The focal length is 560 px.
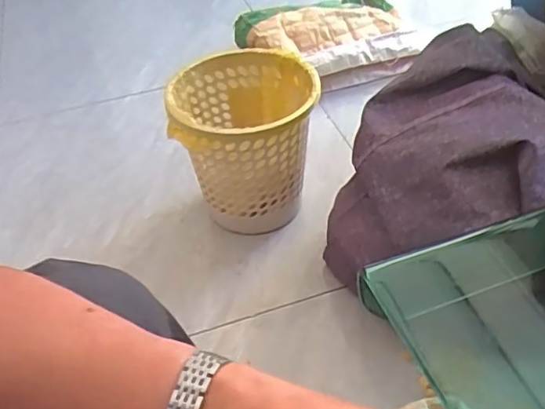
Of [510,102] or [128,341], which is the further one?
[510,102]

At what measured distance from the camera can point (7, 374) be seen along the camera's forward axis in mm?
292

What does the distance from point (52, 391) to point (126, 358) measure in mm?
44

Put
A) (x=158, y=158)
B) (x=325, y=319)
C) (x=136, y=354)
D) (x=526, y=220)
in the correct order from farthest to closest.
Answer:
(x=158, y=158)
(x=325, y=319)
(x=526, y=220)
(x=136, y=354)

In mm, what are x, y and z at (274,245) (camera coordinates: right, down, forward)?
(3, 77, 1053)

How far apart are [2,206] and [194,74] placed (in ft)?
1.773

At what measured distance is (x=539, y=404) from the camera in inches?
32.49

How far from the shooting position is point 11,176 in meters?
1.248

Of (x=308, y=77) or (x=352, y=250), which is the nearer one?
(x=352, y=250)

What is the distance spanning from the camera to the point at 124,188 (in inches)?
48.79

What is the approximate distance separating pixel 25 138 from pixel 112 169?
0.753 ft

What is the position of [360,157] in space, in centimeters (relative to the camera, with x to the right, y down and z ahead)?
(13.8, -7.4, 87.9)

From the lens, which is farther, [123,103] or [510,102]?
[123,103]

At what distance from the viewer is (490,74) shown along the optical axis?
85.8cm

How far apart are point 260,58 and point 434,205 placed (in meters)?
0.449

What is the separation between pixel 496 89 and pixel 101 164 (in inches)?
34.06

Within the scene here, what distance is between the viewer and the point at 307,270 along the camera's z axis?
0.999 metres

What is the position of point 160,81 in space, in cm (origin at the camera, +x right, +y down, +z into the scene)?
(-30.2, -33.1, 150.7)

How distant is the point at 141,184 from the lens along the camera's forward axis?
4.087 feet

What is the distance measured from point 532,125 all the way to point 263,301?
512 mm

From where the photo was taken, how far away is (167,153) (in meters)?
1.285

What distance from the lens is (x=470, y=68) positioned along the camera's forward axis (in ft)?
2.887

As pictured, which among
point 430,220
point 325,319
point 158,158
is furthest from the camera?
point 158,158
